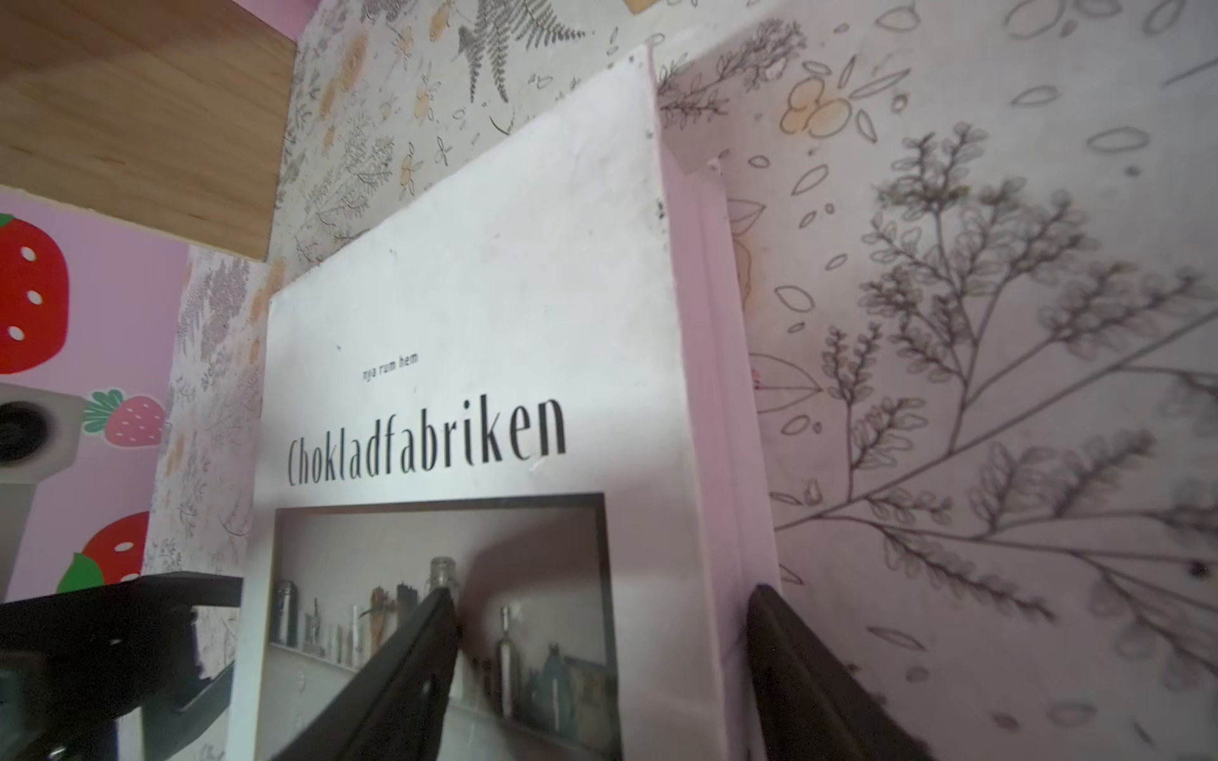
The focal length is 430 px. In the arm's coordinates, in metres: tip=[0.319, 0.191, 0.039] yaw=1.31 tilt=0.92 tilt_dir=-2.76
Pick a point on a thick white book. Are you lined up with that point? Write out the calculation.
Thick white book: pixel (509, 445)
Going straight down, the gripper lands at: (597, 615)
Offset right in the picture ≈ -0.016 m
Offset up in the picture ≈ 0.035 m
Picture right, in the arm's axes = (cos(yaw), sin(yaw)) = (cos(1.31), sin(1.31)) = (0.258, 0.966)
Picture up, in the arm's axes = (-sin(yaw), cos(yaw)) = (-0.966, 0.258)
Move = offset right × picture right + offset up × picture up = -0.016 × (0.258, 0.966) + 0.035 × (-0.966, 0.258) = (-0.038, -0.006) m
Goal = tip + move = (0.319, 0.191) + (-0.038, -0.006) = (0.281, 0.185) m
Length of the move = √((-0.038)² + (-0.006)²) = 0.038 m
Lined up (within 0.02 m)? 0.038 ≥ 0.02, so no
